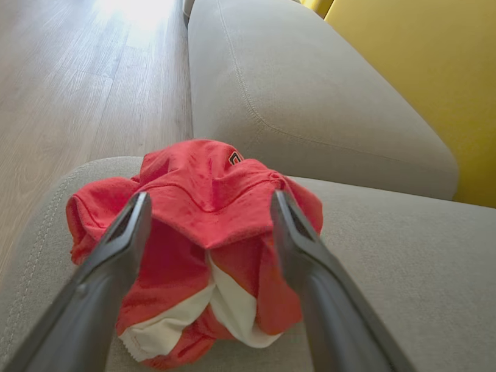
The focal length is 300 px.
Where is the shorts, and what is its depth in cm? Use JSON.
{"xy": [196, 170], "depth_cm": 21.4}
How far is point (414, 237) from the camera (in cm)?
38.0
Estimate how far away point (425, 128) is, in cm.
73.9
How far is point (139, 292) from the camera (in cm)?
18.8
